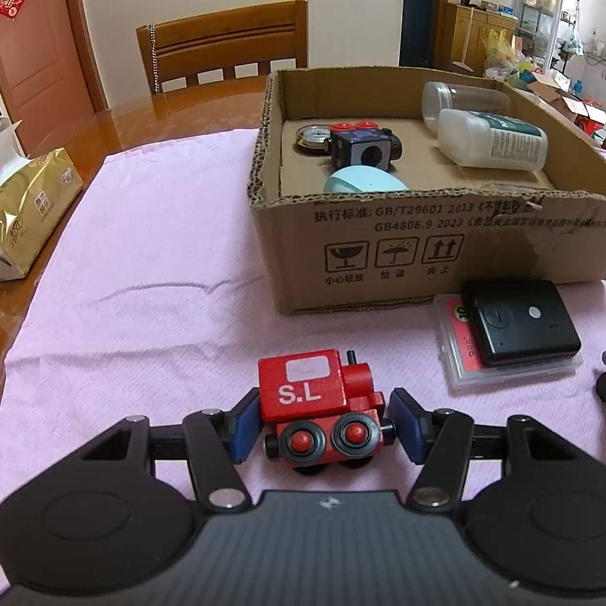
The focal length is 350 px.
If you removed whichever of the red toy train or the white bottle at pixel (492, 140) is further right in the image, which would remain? the red toy train
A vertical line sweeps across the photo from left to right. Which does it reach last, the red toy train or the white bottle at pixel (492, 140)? the white bottle
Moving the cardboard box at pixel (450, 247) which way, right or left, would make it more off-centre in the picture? right
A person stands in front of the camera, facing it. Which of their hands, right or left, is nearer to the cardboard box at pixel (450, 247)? left
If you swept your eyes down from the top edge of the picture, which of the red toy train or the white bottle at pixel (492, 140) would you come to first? the white bottle
